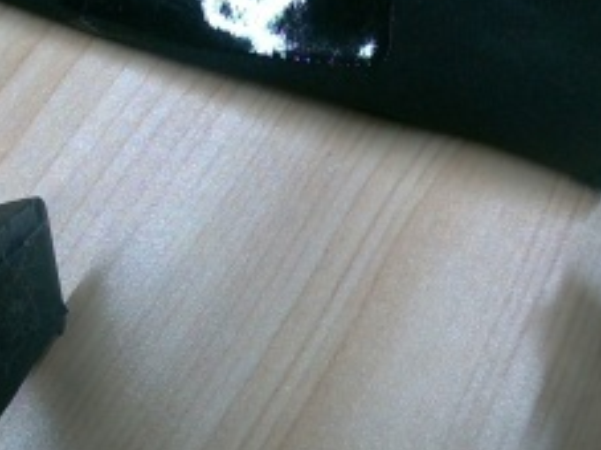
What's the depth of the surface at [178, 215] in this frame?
Around 10.3 cm
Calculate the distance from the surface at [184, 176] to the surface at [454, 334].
Around 5.6 cm
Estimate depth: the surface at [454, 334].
Around 9.6 cm
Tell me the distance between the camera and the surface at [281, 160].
Around 10.8 cm
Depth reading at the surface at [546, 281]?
Around 9.9 cm
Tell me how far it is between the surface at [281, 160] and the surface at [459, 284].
Around 3.9 cm
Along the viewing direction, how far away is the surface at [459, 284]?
Around 9.9 cm
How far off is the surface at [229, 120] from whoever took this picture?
Around 11.1 cm
